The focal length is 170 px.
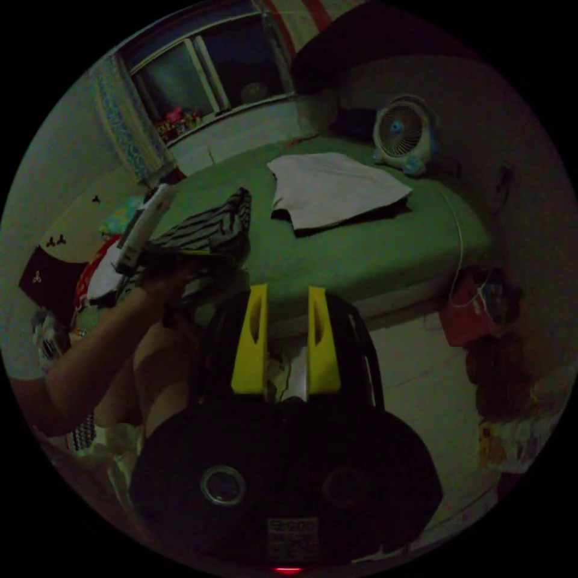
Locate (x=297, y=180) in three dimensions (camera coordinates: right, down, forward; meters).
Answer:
(0.017, -0.300, 0.398)

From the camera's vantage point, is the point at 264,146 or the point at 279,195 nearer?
the point at 279,195

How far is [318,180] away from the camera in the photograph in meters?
0.381

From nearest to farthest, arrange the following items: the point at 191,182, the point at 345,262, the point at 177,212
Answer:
the point at 345,262 < the point at 177,212 < the point at 191,182

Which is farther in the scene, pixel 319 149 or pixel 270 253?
pixel 319 149

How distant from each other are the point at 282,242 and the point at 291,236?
0.080 feet

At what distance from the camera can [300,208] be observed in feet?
1.245

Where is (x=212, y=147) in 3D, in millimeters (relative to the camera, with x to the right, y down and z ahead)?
(-813, -1500, 1262)

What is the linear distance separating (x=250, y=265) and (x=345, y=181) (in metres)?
0.324

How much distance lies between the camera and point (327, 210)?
0.361 metres

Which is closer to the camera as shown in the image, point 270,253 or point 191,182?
point 270,253

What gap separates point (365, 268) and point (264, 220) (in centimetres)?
31.1

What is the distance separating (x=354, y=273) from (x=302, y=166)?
0.363m

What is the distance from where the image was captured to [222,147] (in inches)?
50.40

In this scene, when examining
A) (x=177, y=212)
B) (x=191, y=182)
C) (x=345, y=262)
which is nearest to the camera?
(x=345, y=262)

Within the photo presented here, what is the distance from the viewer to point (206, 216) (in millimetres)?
534

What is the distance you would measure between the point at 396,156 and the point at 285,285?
607 millimetres

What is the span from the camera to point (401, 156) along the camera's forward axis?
0.397 m

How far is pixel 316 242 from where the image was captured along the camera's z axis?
0.367 meters

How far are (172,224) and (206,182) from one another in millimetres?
523

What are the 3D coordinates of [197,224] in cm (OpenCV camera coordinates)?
(-33.7, -24.9, 53.3)

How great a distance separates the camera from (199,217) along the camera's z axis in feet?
1.800

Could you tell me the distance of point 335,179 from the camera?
0.377 m
